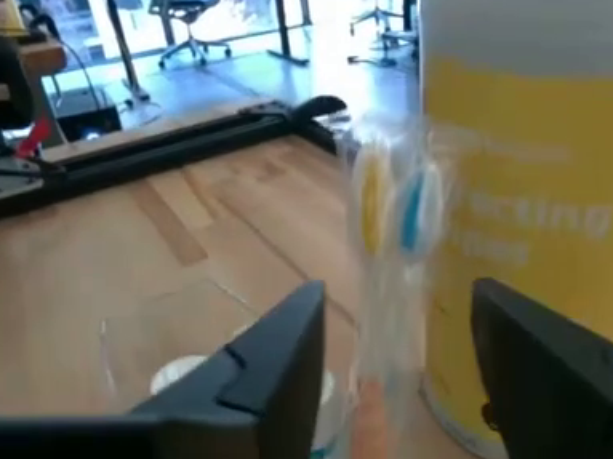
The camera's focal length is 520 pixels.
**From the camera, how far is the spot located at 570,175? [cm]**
~15.3 cm

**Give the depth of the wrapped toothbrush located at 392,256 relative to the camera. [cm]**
~13.9 cm

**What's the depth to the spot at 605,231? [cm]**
~16.0 cm

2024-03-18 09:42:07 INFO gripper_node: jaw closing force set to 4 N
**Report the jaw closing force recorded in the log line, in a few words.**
4 N

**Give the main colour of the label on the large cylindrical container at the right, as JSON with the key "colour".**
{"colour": "yellow"}

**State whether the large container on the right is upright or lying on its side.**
standing upright

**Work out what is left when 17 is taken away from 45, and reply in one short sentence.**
Taking 17 away from 45 leaves 28.

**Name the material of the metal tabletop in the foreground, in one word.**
Wood

